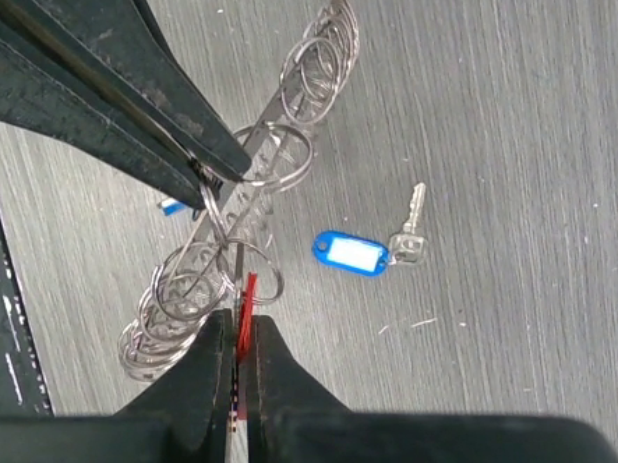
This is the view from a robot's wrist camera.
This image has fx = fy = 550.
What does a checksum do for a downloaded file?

It lets you verify that the file wasn't corrupted or changed.

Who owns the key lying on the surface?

Can't tell from the photo.

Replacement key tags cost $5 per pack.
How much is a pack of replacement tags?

$5 per pack.

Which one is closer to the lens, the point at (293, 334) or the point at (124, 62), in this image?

The point at (124, 62)

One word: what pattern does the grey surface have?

Woodgrain

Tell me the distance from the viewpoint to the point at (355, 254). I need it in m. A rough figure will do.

0.36 m

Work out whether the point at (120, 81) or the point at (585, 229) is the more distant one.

The point at (585, 229)

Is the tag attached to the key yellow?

No, it's blue.

